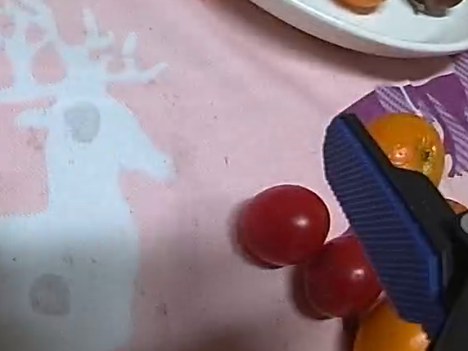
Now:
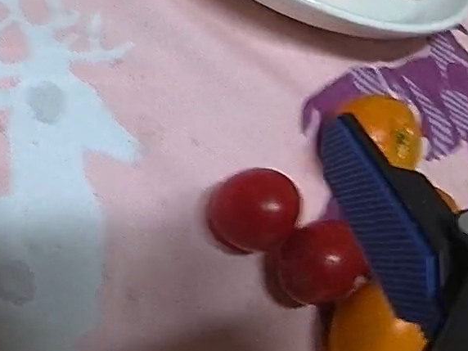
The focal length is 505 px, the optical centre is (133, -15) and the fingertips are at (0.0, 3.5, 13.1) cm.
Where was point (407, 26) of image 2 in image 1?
[433, 45]
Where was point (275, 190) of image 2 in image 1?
[305, 206]
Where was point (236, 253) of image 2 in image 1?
[265, 267]
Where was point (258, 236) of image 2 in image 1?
[287, 251]
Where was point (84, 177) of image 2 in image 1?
[120, 194]
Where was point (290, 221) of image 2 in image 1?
[319, 237]
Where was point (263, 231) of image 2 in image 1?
[292, 246]
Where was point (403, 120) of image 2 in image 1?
[428, 138]
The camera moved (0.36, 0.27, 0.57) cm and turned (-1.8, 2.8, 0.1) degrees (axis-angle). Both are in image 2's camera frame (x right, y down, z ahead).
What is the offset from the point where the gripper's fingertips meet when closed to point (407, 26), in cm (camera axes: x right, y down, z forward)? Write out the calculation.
Match in image 1: (433, 45)
Lens distortion: too large to triangulate
Estimated depth ~ 20.4 cm
Right of the camera ~ 12.4 cm
Down from the camera ~ 1.9 cm
From the fingertips = (right, down, depth) - fingertips = (12.4, 1.9, 20.4) - (0.0, 3.5, 13.1) = (12.4, -1.6, 7.3) cm
Would closing now pinch that exact spot? no
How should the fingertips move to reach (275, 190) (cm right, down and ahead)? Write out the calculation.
Match in image 1: (305, 206)
Lens distortion: too large to triangulate
Estimated depth ~ 14.9 cm
Right of the camera ~ 4.6 cm
Down from the camera ~ 6.6 cm
From the fingertips = (right, down, depth) - fingertips = (4.6, 6.6, 14.9) - (0.0, 3.5, 13.1) = (4.6, 3.1, 1.8) cm
Would closing now pinch that exact spot? no
